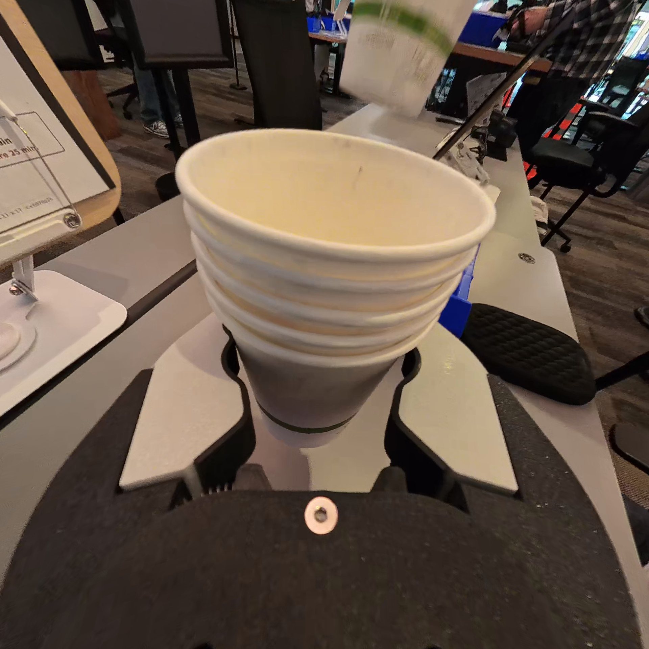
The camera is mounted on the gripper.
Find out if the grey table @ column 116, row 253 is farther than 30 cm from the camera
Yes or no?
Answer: Yes.
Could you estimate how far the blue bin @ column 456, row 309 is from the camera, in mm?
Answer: 307 mm.
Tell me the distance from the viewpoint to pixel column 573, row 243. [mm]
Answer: 2195 mm.
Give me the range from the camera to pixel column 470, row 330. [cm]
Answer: 38.5 cm.
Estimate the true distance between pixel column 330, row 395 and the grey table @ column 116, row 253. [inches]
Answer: 18.5 in.
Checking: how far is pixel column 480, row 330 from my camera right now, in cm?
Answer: 38.8 cm.
